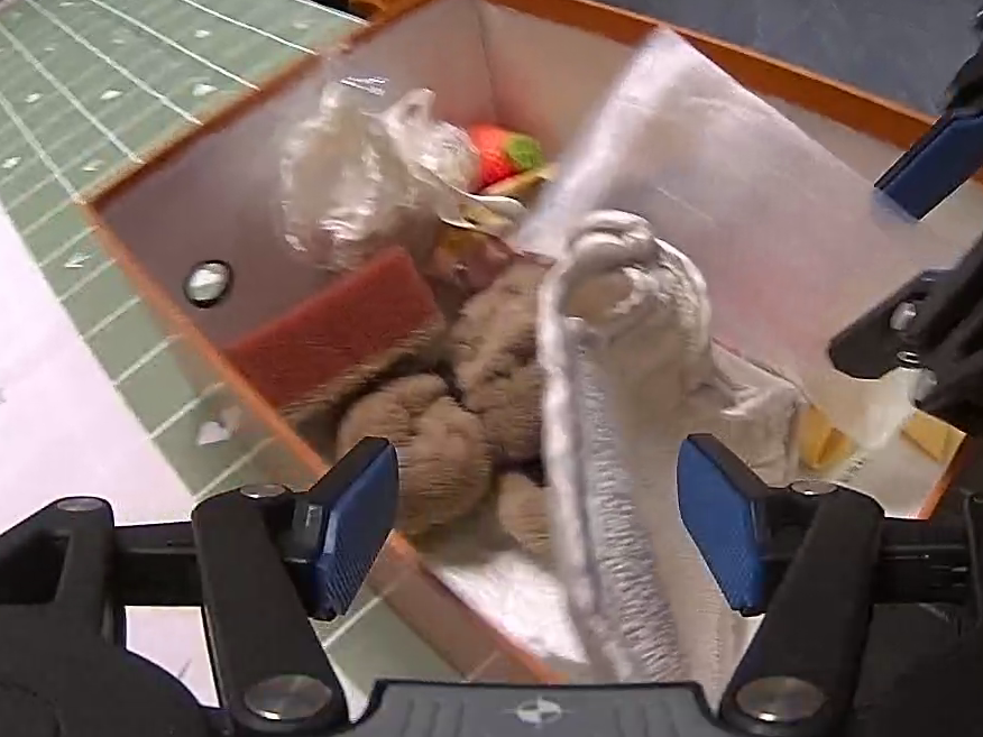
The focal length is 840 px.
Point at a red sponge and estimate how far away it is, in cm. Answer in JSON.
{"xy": [338, 331], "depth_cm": 25.0}
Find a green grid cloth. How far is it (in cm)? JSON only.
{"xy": [130, 34], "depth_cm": 68.5}
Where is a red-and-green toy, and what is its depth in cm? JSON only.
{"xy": [506, 154], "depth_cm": 39.0}
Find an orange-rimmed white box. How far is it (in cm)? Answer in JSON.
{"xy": [770, 67], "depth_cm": 29.7}
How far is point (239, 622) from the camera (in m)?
0.07
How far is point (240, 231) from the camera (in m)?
0.35
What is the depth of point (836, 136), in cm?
28.8
